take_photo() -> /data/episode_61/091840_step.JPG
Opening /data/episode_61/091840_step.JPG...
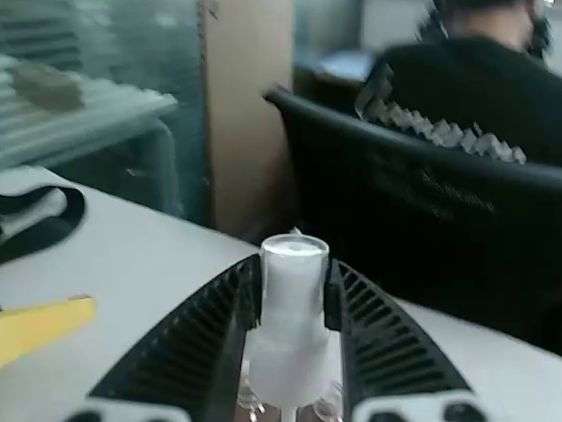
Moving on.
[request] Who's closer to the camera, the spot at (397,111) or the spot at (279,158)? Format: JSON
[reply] {"value": "spot at (397,111)"}
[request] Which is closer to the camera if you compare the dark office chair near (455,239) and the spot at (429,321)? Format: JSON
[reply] {"value": "spot at (429,321)"}
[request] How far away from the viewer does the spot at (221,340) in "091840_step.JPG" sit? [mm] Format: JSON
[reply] {"value_mm": 100}
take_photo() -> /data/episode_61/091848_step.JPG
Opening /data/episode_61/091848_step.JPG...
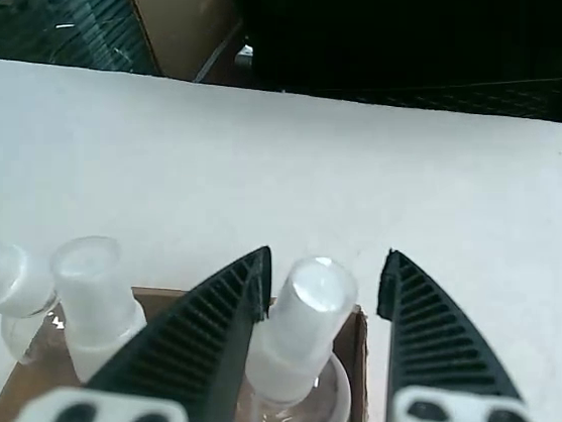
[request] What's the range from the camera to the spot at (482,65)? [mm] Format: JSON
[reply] {"value_mm": 481}
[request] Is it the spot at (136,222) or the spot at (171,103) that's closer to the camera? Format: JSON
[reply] {"value": "spot at (136,222)"}
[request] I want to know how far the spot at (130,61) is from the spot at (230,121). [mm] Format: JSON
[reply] {"value_mm": 889}
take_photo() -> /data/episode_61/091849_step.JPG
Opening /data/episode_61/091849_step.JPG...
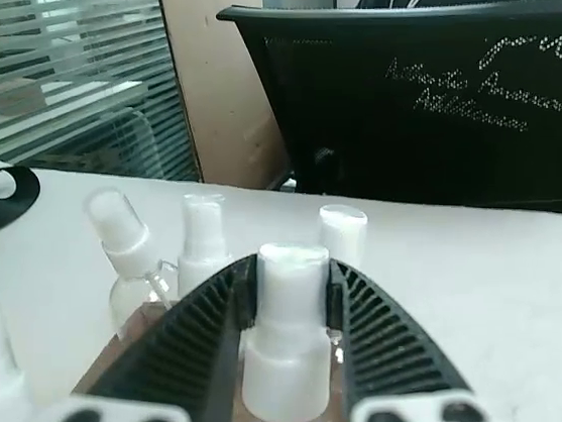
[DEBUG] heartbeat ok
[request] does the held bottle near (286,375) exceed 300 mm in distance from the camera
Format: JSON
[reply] {"value": false}
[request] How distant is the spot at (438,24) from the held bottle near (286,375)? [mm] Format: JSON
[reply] {"value_mm": 390}
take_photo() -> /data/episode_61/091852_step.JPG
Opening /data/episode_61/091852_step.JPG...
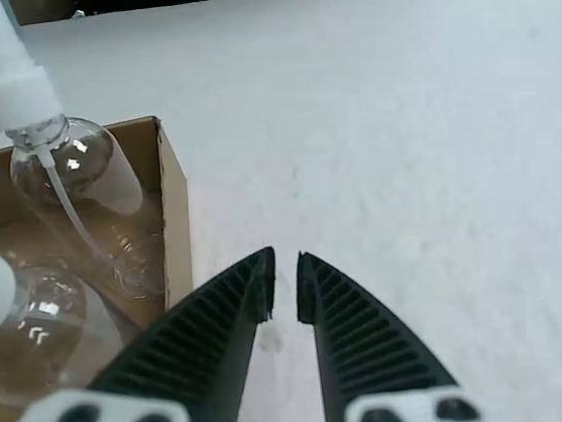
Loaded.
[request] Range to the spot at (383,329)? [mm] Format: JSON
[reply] {"value_mm": 101}
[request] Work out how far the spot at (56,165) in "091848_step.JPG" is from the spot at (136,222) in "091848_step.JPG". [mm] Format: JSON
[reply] {"value_mm": 124}
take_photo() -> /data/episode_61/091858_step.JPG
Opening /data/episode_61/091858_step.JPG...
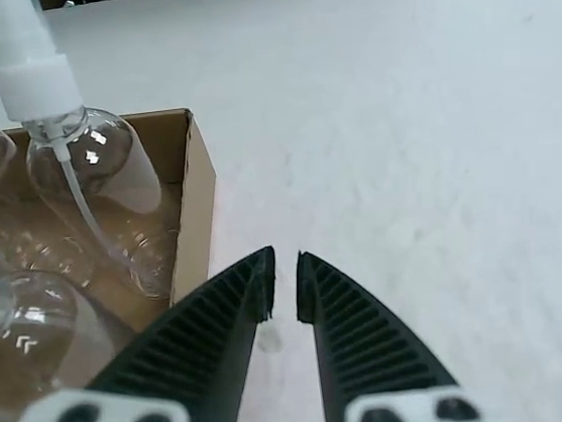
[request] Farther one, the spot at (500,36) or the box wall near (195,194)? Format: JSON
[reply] {"value": "spot at (500,36)"}
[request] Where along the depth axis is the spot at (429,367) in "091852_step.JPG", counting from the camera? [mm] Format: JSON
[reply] {"value_mm": 88}
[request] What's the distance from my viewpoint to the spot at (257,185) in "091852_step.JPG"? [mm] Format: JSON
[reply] {"value_mm": 314}
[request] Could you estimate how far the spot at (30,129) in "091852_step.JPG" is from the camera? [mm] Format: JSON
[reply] {"value_mm": 166}
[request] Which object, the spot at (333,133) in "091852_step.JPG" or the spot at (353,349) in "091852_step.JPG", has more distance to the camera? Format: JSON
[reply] {"value": "spot at (333,133) in \"091852_step.JPG\""}
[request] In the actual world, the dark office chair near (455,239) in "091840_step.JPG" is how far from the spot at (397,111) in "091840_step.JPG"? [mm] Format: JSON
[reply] {"value_mm": 312}
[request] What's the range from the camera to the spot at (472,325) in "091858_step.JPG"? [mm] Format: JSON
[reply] {"value_mm": 223}
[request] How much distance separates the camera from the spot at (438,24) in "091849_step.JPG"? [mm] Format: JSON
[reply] {"value_mm": 421}
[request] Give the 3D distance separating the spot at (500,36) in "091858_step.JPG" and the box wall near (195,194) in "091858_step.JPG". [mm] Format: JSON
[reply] {"value_mm": 299}
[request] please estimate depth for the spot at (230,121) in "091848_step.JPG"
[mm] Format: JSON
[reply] {"value_mm": 458}
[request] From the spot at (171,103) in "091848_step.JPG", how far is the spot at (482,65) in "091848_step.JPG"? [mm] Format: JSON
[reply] {"value_mm": 335}
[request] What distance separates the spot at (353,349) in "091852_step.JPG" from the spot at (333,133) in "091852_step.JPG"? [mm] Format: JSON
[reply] {"value_mm": 259}
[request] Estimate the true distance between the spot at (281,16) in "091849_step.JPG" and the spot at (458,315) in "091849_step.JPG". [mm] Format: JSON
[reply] {"value_mm": 350}
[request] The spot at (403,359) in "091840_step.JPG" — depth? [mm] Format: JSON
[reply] {"value_mm": 92}
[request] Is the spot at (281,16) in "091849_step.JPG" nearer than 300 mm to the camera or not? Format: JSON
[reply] {"value": false}
